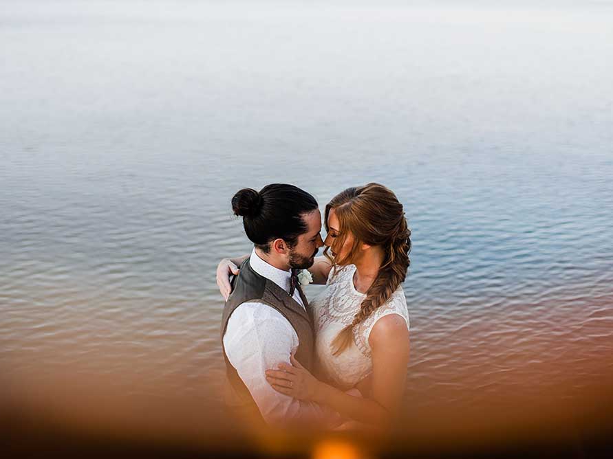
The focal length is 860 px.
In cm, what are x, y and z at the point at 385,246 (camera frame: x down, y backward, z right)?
(7, -348, 32)

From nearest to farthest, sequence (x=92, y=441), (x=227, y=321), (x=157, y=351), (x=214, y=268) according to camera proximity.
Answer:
(x=227, y=321) < (x=92, y=441) < (x=157, y=351) < (x=214, y=268)

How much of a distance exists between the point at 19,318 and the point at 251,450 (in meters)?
2.38

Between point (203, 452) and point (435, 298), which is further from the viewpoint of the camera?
point (435, 298)

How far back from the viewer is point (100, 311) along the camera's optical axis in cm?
638

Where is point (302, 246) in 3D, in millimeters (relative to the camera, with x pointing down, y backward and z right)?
(66, -3375, -16)

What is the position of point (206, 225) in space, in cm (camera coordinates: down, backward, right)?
(-4, -862, -101)

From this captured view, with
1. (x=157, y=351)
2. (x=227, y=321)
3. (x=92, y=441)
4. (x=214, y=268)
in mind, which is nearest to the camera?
(x=227, y=321)

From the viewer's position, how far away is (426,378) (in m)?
5.54

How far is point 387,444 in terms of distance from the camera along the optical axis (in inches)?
189

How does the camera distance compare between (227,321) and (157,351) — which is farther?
(157,351)

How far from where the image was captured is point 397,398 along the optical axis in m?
3.41

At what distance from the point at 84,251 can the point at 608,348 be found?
4502 mm

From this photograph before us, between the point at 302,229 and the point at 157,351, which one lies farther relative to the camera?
the point at 157,351

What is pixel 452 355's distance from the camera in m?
5.79

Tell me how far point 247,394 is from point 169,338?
8.75 ft

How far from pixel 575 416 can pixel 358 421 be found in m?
2.16

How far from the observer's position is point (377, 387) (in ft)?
11.1

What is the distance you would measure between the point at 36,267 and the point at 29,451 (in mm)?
2767

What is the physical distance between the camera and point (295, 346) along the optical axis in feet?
11.0

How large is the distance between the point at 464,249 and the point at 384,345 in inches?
178

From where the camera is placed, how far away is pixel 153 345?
5.95 meters

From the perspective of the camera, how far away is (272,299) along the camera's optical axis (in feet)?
10.9
